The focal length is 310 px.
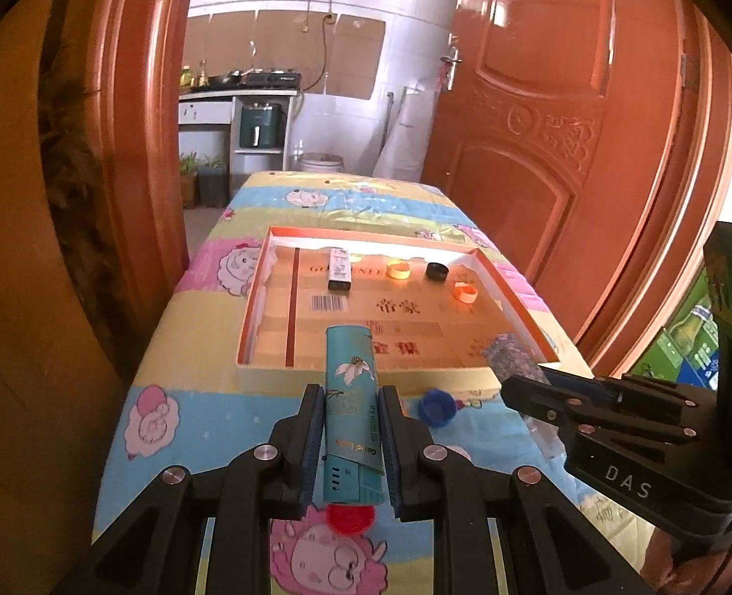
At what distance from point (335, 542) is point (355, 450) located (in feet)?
0.330

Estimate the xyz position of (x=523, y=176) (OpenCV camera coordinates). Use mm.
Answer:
(443, -344, 733)

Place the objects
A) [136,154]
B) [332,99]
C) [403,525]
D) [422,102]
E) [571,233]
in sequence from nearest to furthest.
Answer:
1. [403,525]
2. [136,154]
3. [571,233]
4. [422,102]
5. [332,99]

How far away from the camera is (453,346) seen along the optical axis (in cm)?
29.2

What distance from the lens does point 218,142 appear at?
5.455ft

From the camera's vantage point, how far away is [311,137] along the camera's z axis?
197.8 cm

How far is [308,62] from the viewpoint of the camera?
5.356 feet

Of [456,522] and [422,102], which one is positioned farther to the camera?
[422,102]

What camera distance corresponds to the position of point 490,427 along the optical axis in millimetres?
231

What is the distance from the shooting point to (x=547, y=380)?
6.03 inches

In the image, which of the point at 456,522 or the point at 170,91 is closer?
the point at 456,522

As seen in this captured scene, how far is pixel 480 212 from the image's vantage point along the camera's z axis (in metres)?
0.920

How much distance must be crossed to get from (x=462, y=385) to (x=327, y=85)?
2.219 m

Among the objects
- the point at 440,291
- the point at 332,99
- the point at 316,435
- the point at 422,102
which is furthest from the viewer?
the point at 332,99

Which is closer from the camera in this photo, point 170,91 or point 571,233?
point 170,91

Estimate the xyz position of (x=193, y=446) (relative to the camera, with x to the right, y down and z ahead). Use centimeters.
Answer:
(-12.1, 10.4, 17.2)

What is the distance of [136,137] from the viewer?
187 millimetres

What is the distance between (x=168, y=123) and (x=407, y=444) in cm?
34.8

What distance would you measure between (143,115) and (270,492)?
305 mm

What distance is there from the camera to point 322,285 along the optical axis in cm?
34.4

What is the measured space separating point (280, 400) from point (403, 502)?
17.5 cm

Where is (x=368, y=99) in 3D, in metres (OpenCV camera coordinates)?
(0.032, -1.439, 1.895)

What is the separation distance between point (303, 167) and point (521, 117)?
55.23 inches
